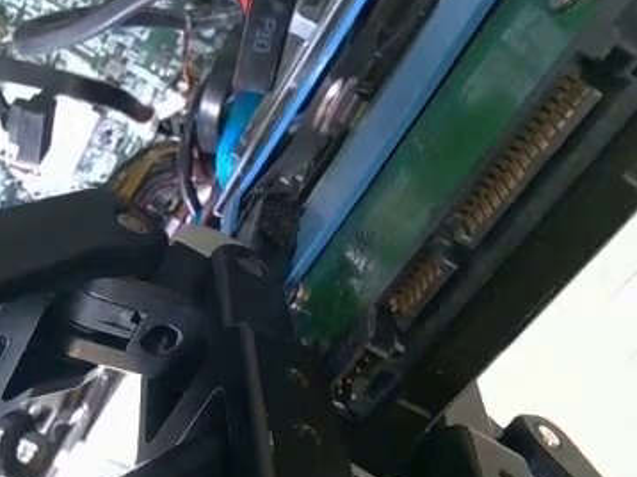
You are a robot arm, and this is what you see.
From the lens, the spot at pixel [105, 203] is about 0.11 m away.
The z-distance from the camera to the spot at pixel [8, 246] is 0.09 m.
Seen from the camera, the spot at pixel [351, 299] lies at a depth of 0.11 m.
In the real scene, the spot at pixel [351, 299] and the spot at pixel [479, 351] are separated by 0.02 m, point to point.
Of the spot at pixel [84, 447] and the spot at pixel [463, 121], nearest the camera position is the spot at pixel [463, 121].
